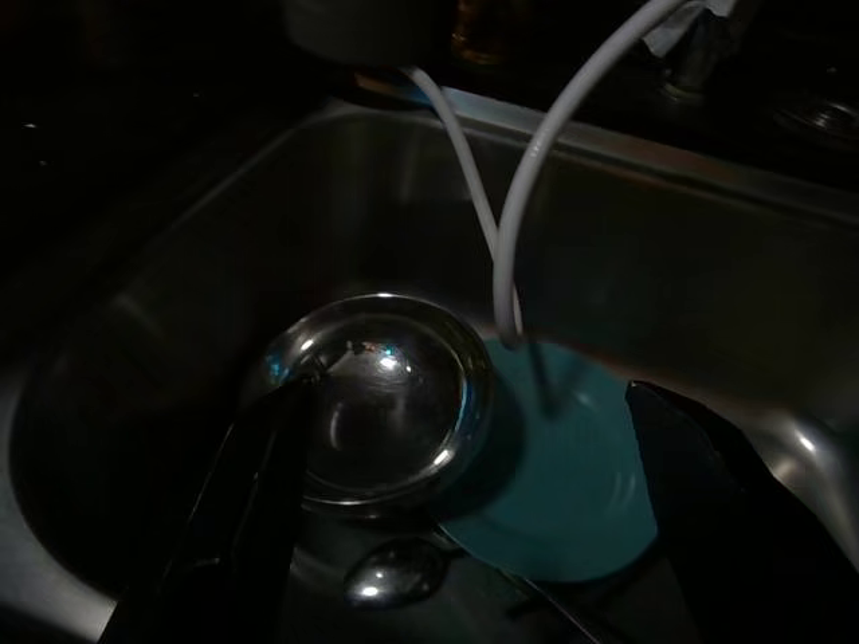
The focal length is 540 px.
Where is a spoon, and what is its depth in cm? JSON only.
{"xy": [396, 573], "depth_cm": 37.4}
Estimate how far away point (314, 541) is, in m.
0.39
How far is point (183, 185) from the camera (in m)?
0.29
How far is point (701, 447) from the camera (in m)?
0.08
